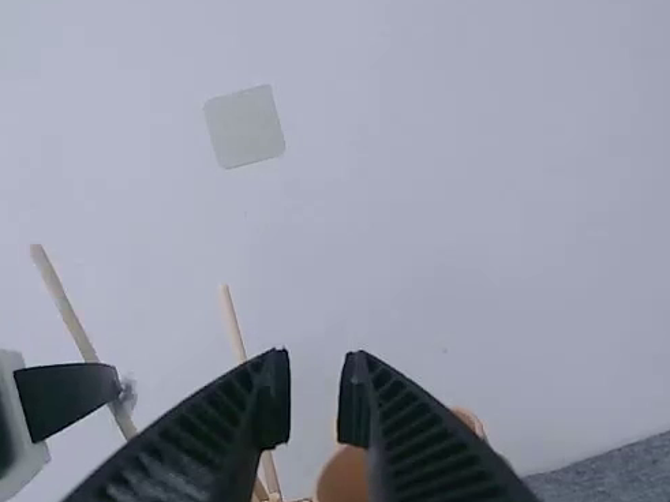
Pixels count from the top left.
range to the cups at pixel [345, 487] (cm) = 27
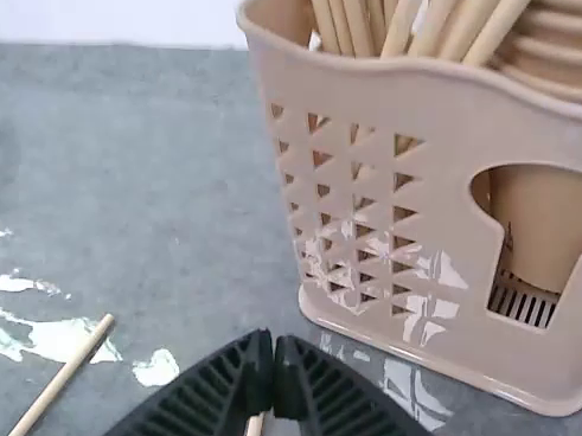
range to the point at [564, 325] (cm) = 19
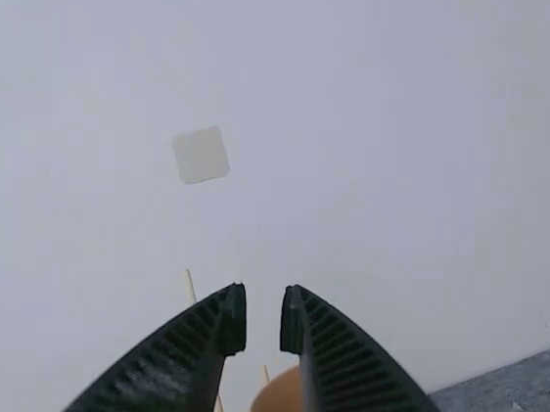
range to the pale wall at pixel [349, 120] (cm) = 51
